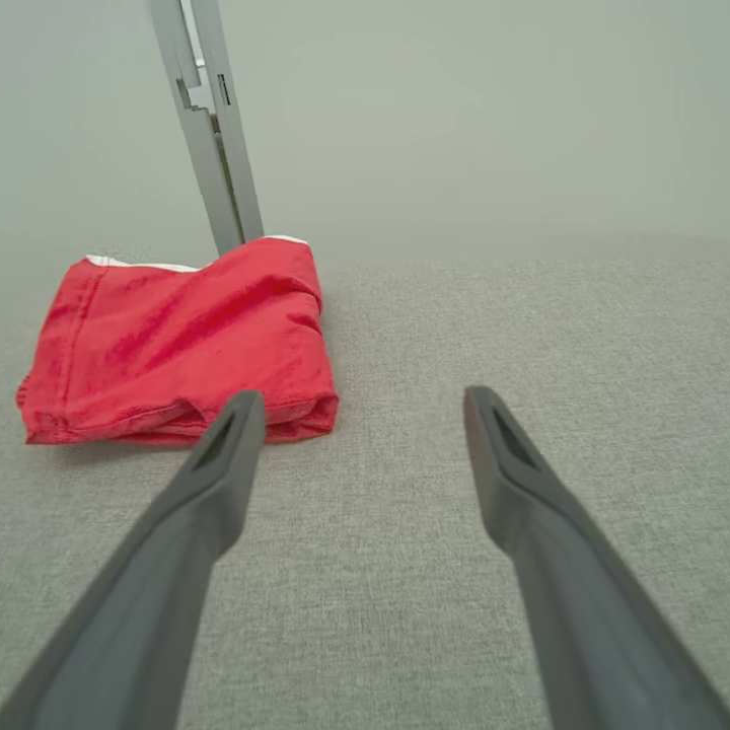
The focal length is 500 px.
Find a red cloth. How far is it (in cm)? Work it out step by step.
Pixel: (163, 338)
Endpoints: (31, 369), (320, 334)
Size in pixels = √((320 − 31)² + (369 − 334)²) = 291 px
Real size ≈ 15.2 cm
Depth = focal length × real size ÷ size in pixels = 500 × 15.2 ÷ 291 = 26.1 cm
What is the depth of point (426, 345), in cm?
30.9
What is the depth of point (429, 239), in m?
0.731
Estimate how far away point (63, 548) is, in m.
0.215
